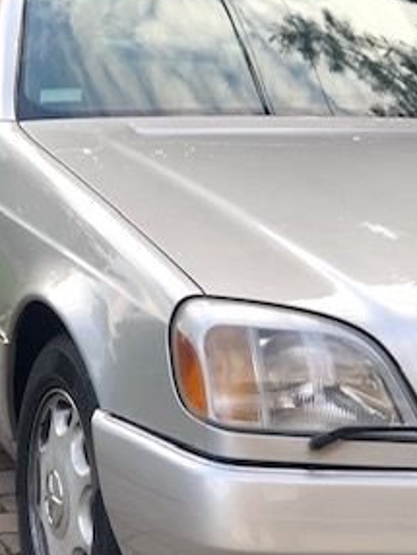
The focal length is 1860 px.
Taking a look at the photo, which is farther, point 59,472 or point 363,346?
point 59,472

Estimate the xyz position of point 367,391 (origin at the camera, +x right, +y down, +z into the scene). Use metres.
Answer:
(0.31, 0.22, 3.60)

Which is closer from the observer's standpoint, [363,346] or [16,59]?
[363,346]

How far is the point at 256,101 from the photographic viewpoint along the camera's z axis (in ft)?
16.6

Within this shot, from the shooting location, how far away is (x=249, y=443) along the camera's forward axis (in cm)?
356

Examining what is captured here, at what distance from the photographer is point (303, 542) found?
3541mm

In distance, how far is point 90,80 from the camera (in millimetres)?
5031

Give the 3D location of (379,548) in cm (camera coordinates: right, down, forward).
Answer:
(33, 52, 354)

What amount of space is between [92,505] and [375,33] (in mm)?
1959

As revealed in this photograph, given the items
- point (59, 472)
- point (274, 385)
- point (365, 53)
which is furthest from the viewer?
point (365, 53)

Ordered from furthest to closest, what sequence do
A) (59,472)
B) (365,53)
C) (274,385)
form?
(365,53), (59,472), (274,385)

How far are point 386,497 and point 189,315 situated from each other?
0.54 meters

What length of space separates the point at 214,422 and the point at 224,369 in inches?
4.2

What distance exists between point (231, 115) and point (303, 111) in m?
0.21

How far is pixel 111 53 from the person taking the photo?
5121mm

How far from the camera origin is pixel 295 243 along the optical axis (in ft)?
12.9

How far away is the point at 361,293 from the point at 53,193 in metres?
1.00

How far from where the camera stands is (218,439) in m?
3.58

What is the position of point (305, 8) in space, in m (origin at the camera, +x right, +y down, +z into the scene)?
(0.28, -0.77, 5.41)

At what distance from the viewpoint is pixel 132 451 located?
375cm

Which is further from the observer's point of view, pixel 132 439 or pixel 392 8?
pixel 392 8

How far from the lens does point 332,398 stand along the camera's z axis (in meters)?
3.60

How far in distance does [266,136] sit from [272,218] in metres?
0.76
